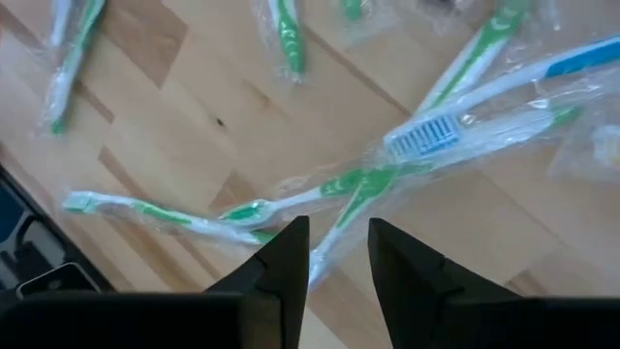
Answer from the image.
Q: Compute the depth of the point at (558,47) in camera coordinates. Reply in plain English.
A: 12.6 cm.
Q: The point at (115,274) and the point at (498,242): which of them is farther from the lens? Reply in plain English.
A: The point at (115,274) is more distant.
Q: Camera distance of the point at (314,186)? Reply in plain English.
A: Its depth is about 18.2 cm.
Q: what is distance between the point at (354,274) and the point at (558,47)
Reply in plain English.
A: My estimate is 14.6 cm.
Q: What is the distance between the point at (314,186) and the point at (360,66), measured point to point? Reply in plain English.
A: About 7.0 cm, straight-line.
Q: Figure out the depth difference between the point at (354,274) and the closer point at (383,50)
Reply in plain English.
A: My estimate is 3.5 cm.
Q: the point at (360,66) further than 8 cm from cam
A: Yep
